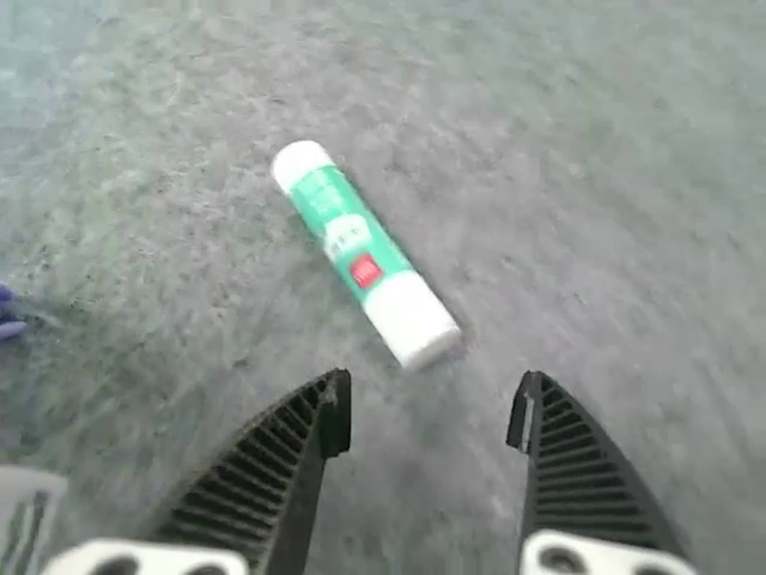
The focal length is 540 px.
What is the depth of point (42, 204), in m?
0.192
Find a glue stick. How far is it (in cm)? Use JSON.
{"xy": [365, 270], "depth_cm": 16.0}
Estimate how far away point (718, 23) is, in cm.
24.0
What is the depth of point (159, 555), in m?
0.072
